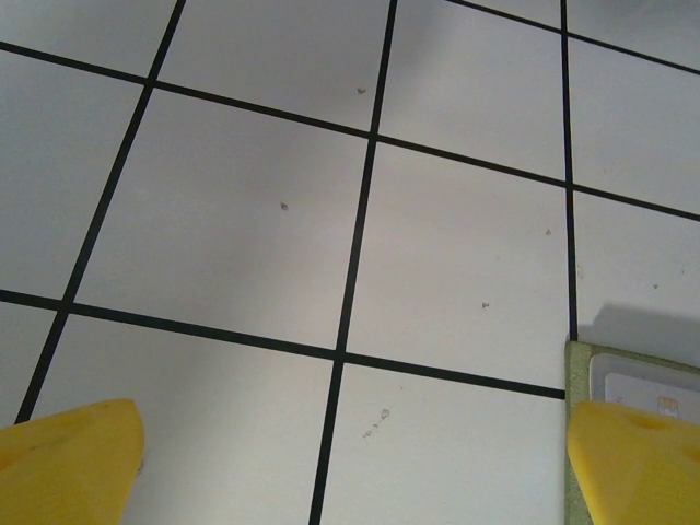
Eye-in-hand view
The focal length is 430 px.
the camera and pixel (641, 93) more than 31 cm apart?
no
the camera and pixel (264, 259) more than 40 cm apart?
no
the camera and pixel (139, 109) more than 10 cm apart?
yes
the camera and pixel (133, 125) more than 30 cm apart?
no
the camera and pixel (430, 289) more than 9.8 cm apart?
yes
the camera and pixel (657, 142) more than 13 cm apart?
yes
